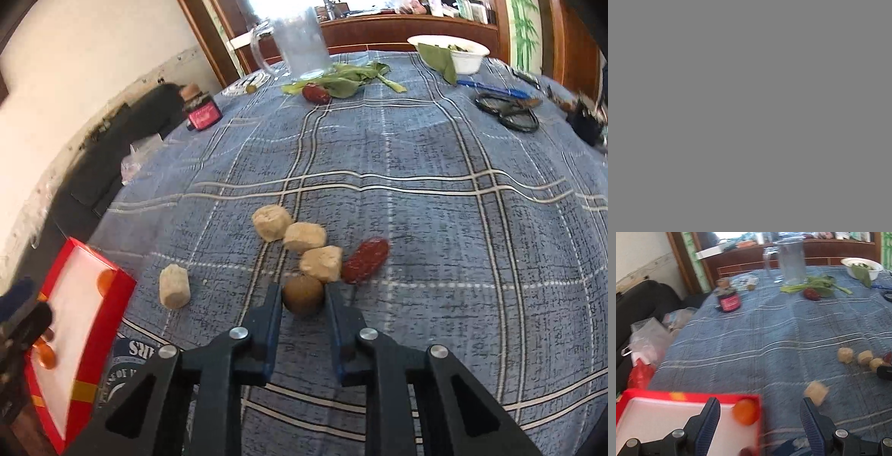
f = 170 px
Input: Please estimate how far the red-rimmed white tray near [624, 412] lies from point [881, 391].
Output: Approximately 42.4 cm.
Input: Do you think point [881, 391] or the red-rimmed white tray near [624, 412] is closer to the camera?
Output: Point [881, 391].
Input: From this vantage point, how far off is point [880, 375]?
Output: Approximately 17.8 cm.
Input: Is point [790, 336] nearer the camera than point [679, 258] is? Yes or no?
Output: Yes.
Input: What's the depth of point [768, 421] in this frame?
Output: Approximately 19.1 cm.
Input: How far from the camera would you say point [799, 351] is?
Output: Approximately 27.4 cm.
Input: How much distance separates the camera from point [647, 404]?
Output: Approximately 24.3 cm.
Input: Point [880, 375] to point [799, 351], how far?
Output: Approximately 13.6 cm.
